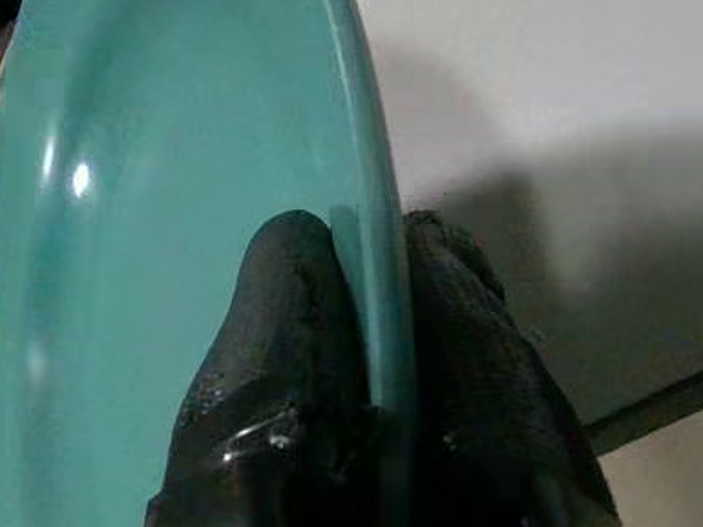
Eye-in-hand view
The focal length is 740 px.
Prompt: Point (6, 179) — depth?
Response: Looks like 21.1cm.

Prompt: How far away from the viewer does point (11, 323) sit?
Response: Point (11, 323) sits about 22.4cm away.

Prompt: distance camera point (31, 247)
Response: It's about 21.9cm away.

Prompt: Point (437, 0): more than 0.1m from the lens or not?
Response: yep

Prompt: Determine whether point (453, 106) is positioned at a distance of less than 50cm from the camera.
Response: yep

